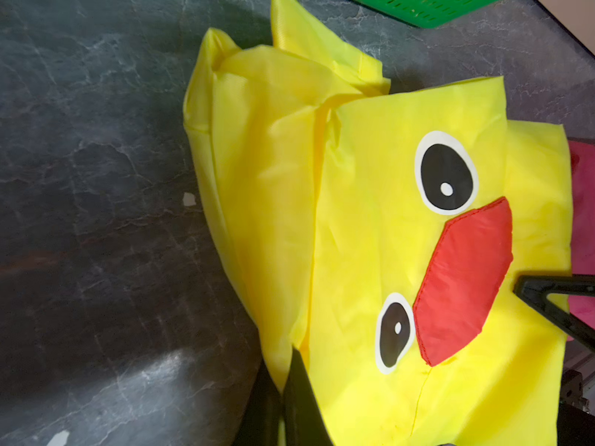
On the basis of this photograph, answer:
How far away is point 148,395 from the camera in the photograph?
0.12 metres

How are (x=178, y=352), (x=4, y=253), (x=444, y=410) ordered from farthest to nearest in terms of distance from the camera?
1. (x=444, y=410)
2. (x=178, y=352)
3. (x=4, y=253)

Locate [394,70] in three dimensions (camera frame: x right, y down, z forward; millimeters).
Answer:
(75, -113, 202)

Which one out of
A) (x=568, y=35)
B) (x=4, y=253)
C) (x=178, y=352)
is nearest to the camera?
(x=4, y=253)

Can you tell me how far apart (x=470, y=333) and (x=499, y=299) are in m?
0.03

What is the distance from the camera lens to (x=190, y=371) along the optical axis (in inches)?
5.20

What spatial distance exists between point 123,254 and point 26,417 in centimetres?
7.3

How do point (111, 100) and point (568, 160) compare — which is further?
point (568, 160)

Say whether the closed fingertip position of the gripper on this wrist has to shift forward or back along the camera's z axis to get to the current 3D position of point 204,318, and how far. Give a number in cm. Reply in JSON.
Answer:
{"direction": "forward", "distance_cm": 4.0}

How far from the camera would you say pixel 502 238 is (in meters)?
0.18

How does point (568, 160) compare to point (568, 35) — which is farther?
point (568, 35)

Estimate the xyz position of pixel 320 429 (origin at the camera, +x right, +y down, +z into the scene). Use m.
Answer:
(0.005, 0.046, 0.061)

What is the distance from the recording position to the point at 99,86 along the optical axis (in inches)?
4.34

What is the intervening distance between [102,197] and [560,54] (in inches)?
20.83

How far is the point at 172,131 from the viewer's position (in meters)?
0.13

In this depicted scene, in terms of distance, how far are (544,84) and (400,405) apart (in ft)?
1.30

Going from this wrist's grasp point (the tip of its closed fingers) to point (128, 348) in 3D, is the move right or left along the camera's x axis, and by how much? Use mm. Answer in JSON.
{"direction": "left", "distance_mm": 77}

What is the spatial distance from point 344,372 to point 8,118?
18.4 centimetres

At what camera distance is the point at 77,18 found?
4.16 inches

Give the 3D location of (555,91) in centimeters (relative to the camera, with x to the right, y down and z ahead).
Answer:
(32.9, -15.8, 34.2)

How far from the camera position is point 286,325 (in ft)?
0.27

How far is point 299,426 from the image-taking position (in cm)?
6.1

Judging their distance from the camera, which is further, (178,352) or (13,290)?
(178,352)

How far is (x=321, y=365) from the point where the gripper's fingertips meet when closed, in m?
0.03

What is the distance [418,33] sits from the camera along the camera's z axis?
0.705 feet

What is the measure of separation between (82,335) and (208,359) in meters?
0.06

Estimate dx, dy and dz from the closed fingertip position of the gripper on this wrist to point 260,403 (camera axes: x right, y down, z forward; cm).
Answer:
(-0.4, -0.4, -2.8)
